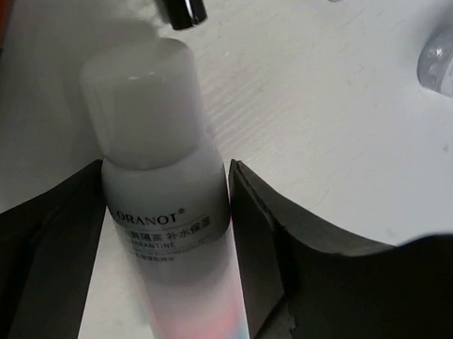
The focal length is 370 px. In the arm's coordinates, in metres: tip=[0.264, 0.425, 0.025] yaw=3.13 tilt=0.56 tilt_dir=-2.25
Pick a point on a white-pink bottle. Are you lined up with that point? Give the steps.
White-pink bottle: pixel (164, 206)
Going straight down, the gripper lands at: (167, 168)
Offset right in the picture ≈ -0.011 m
Offset up in the picture ≈ 0.006 m (as if seen from straight overhead; perspective puts the point's pixel below the landing spot)
Picture right, in the arm's axes = (cos(yaw), sin(yaw)) = (cos(3.13), sin(3.13)) = (-1.000, 0.012)
Picture up, in the arm's axes = (-sin(yaw), cos(yaw)) = (-0.012, -1.000)
Move = offset right * picture right + offset up * picture up = -0.011 * (-1.000, 0.012) + 0.006 * (-0.012, -1.000) = (0.011, -0.006) m
New position = tip + move = (0.264, 0.425) + (0.011, -0.006) = (0.275, 0.419) m
Length of the move = sqrt(0.011^2 + (-0.006)^2) = 0.013 m
Lined up (within 0.02 m)? 0.013 < 0.02, so yes
